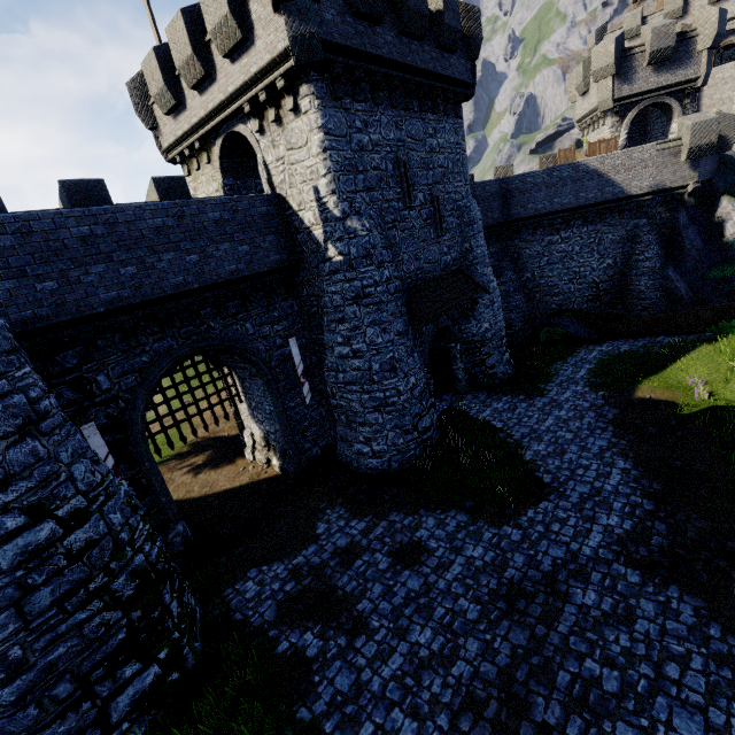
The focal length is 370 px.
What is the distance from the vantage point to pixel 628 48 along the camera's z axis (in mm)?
22797

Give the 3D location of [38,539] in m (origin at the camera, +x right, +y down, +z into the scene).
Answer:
(-5.98, 3.12, 6.68)

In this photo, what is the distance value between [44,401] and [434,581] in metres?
9.98

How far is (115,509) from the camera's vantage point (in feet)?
26.1

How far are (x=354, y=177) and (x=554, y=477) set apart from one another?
485 inches

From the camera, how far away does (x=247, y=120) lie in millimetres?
13461

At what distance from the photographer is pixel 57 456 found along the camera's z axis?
23.9 ft

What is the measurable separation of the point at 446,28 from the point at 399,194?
6671 millimetres

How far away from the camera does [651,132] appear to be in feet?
87.9

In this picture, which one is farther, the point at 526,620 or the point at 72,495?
the point at 526,620

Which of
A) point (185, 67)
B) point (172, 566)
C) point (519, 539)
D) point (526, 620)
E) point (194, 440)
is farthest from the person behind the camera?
point (194, 440)

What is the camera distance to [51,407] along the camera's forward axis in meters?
7.58

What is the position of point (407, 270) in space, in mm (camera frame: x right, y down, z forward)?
(1653, -4050, 15336)

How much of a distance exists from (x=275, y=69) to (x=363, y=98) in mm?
2927

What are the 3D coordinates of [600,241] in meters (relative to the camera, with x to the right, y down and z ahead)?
(14.99, -8.11, 23.69)

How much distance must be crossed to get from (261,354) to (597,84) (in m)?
28.5

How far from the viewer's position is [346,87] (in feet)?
39.6

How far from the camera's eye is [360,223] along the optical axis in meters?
12.6

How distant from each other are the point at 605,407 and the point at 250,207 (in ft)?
53.7

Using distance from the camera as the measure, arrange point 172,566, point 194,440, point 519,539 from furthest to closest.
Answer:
point 194,440
point 519,539
point 172,566

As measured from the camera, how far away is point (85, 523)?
7.37 meters

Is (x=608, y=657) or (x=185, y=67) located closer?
(x=608, y=657)

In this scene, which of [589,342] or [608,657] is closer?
[608,657]
